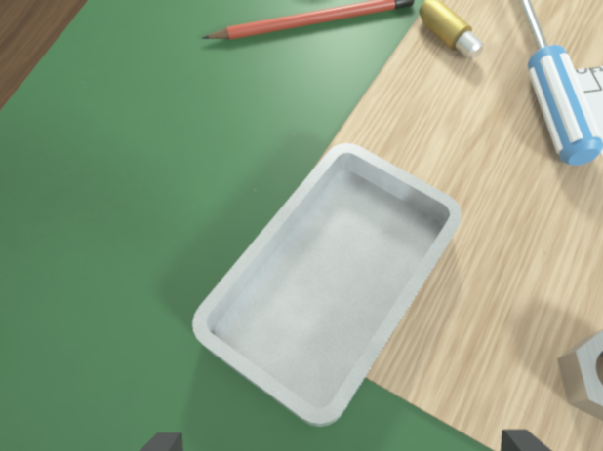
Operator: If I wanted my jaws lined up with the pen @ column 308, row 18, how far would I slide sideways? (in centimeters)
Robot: 1.4 cm to the left
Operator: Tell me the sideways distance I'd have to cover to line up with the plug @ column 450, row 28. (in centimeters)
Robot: 6.9 cm to the right
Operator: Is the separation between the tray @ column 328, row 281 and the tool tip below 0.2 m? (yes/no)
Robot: Yes
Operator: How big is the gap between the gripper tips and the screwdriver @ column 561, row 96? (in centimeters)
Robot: Around 21.6 cm
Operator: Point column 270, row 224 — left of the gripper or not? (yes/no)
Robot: Yes
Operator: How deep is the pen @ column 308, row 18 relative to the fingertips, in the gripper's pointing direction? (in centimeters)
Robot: Around 21.4 cm
